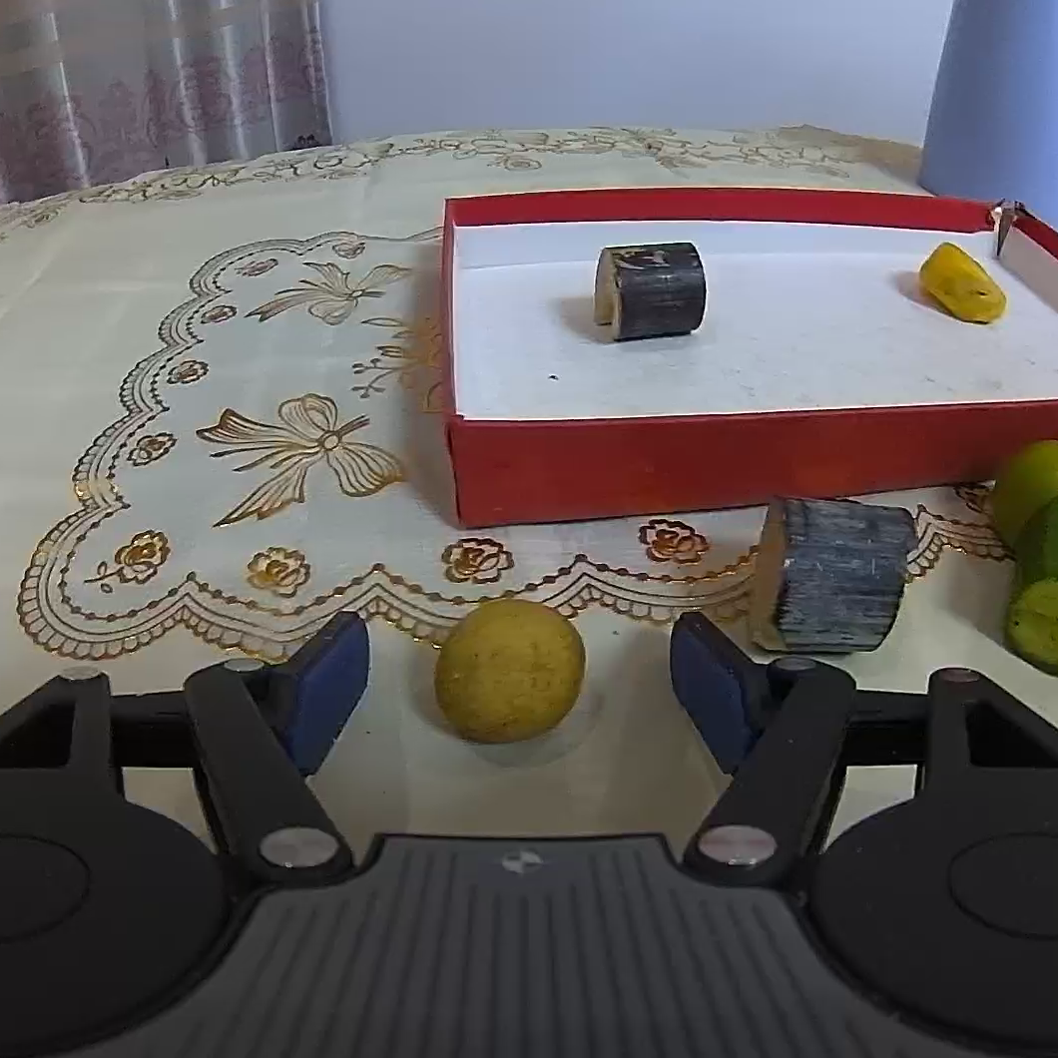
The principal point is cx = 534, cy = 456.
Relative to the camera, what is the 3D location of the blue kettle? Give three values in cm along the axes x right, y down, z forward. (35.8, -26.3, 38.8)
